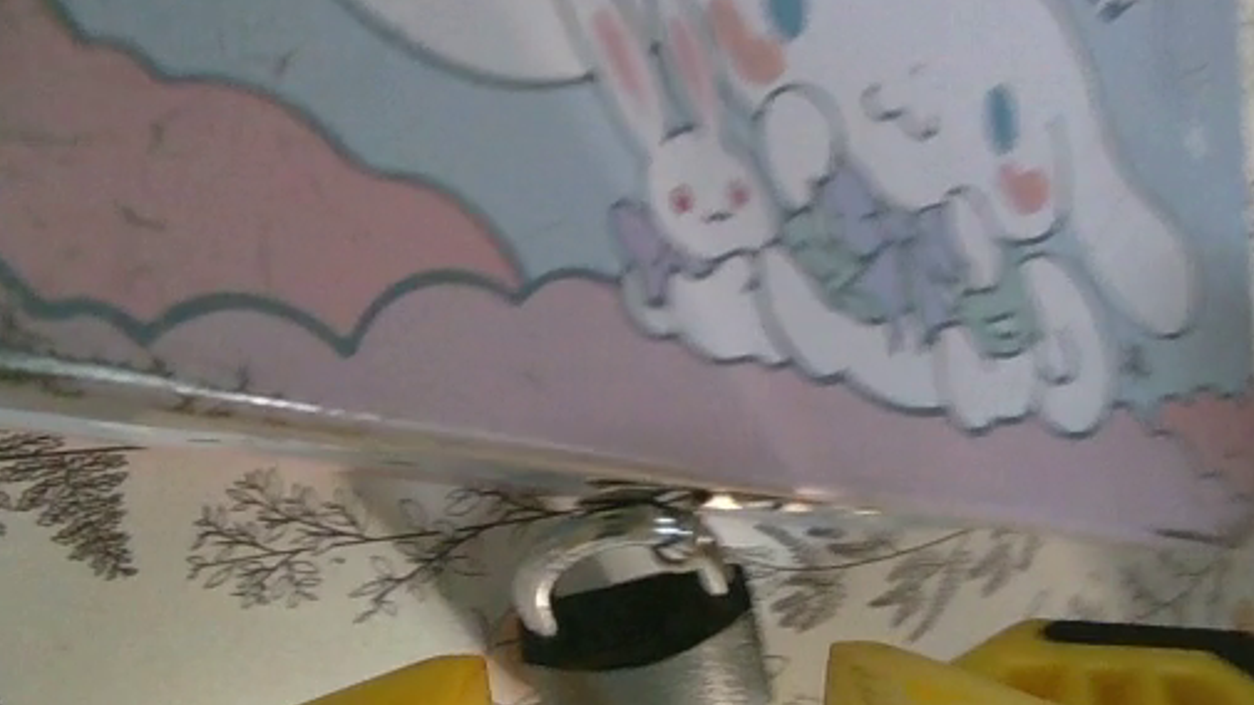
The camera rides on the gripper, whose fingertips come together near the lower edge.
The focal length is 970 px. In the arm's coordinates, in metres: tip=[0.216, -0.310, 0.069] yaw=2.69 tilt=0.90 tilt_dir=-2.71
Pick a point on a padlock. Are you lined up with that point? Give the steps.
Padlock: at (629, 654)
Where the gripper would land, going straight down: (413, 652)
Gap right in the image ≈ 0.017 m
Gap up in the image ≈ 0.000 m
Image right, in the arm's axes = (cos(yaw), sin(yaw)) = (cos(2.69), sin(2.69)) = (-0.900, 0.436)
Image up, in the arm's axes = (-sin(yaw), cos(yaw)) = (-0.436, -0.900)
Move = gap right * image right + gap up * image up = 0.017 * (-0.900, 0.436) + 0.000 * (-0.436, -0.900) = (-0.015, 0.007) m
New position = tip + move = (0.216, -0.310) + (-0.015, 0.007) = (0.201, -0.303) m
Length of the move = sqrt((-0.015)^2 + 0.007^2) = 0.017 m
Lined up (within 0.02 m)? 0.017 < 0.02, so yes
